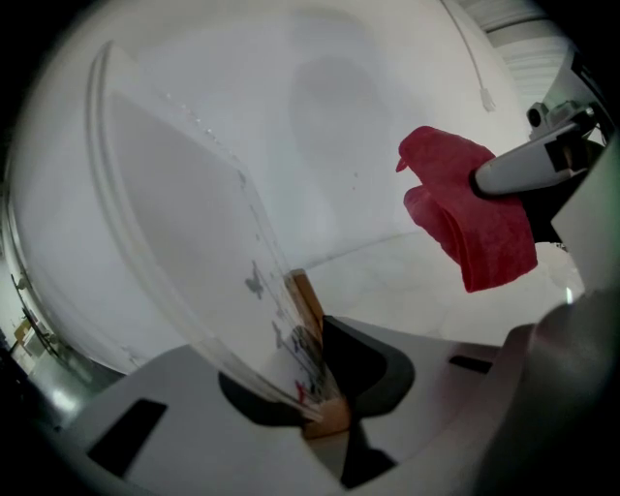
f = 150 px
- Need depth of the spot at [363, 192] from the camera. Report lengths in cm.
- Maybe 27.2cm.
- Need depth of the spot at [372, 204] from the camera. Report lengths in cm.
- Maybe 28.5cm.
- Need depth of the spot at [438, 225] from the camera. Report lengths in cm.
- Maybe 10.1cm.
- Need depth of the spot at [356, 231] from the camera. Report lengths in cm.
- Maybe 29.8cm.
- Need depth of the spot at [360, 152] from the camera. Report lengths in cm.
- Maybe 24.3cm.
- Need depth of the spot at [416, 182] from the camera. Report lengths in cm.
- Maybe 28.6cm.
